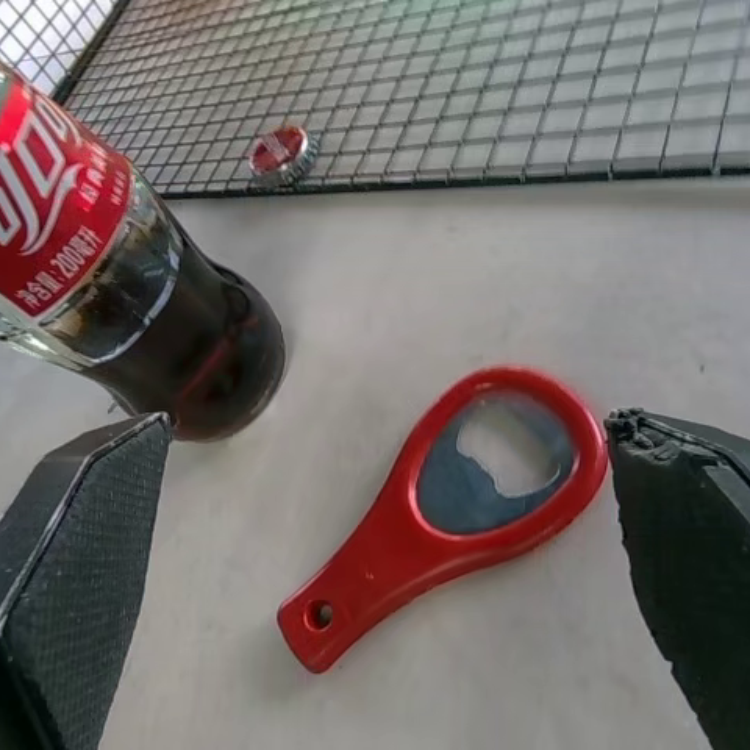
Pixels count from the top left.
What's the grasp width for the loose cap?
Approximately 0.026 metres.
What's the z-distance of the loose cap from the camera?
Approximately 0.239 metres.
